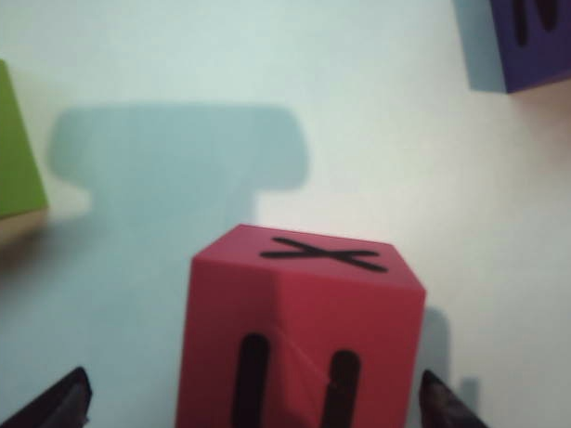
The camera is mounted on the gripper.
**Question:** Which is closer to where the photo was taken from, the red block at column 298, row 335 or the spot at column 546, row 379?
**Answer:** Between the spot at column 546, row 379 and the red block at column 298, row 335, the nearer to the camera turns out to be the red block at column 298, row 335.

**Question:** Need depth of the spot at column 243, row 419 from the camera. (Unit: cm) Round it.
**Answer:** The spot at column 243, row 419 is at a depth of 9 centimeters.

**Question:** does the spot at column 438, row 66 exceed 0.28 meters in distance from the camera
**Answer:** no

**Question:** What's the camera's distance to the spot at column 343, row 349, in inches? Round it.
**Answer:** Looking through the camera, the spot at column 343, row 349 is about 4 inches away.

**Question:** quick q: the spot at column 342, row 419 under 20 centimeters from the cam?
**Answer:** yes

